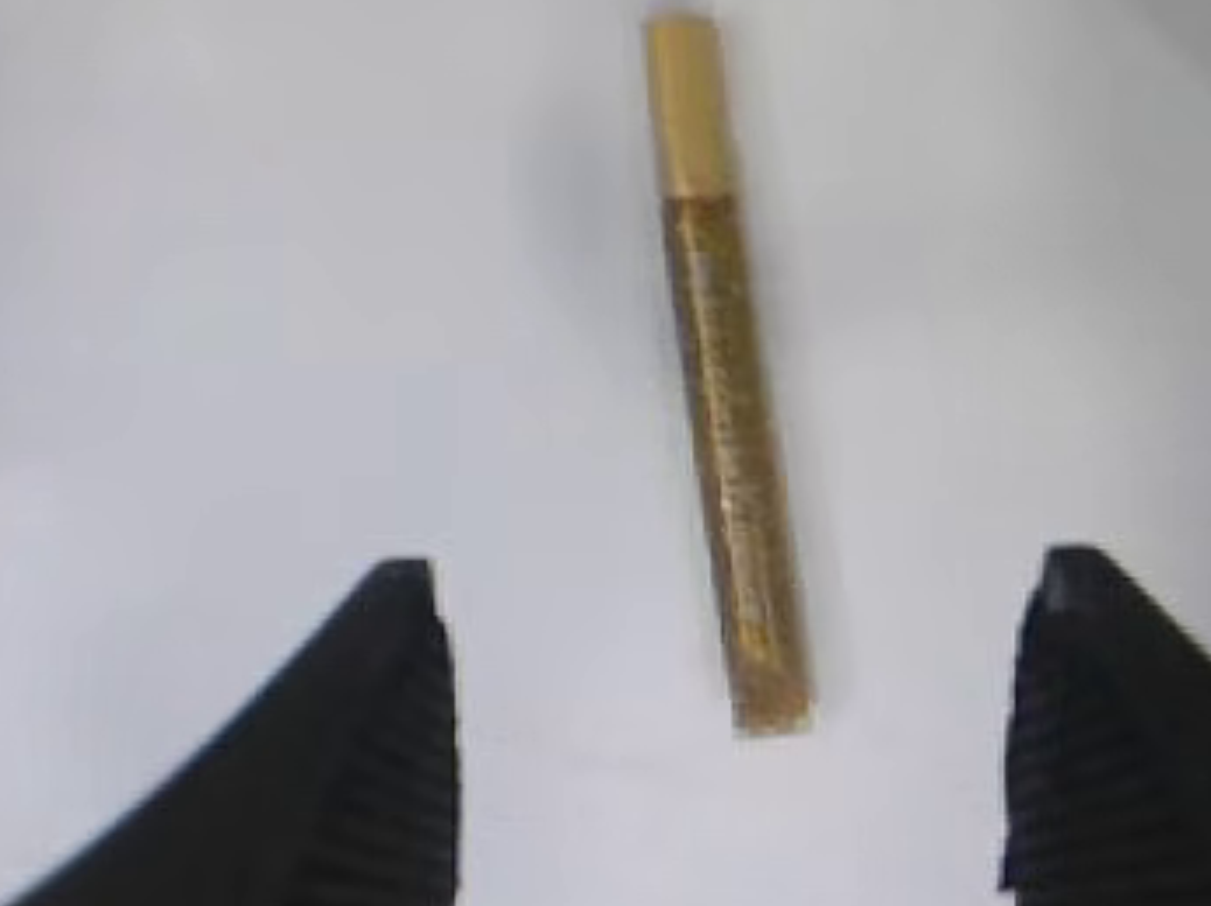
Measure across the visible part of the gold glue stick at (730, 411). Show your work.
Real span ≈ 12.8 cm
Edge pixels: (672, 8), (777, 732)
Apparent span = √((777 - 672)² + (732 - 8)²) = 732 px
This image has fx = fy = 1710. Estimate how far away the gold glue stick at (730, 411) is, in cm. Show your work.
Depth = focal length · real span / apparent span = 1710 · 12.8 / 732 = 29.9 cm
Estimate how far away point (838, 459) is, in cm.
30.6
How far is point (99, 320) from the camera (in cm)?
31.7
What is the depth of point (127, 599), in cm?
31.9
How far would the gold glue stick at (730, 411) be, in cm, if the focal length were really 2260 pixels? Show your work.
Depth = focal length · real span / apparent span = 2260 · 12.8 / 732 = 39.5 cm
